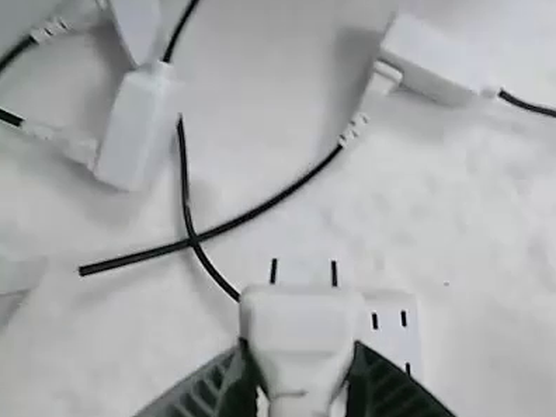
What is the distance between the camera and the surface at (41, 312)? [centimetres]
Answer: 27 centimetres.
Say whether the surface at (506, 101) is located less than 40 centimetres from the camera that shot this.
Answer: Yes.
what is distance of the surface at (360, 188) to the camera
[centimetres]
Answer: 27 centimetres.
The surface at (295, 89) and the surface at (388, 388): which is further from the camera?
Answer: The surface at (295, 89).
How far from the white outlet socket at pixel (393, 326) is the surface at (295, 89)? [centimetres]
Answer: 11 centimetres.
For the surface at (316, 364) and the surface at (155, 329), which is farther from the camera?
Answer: The surface at (155, 329).
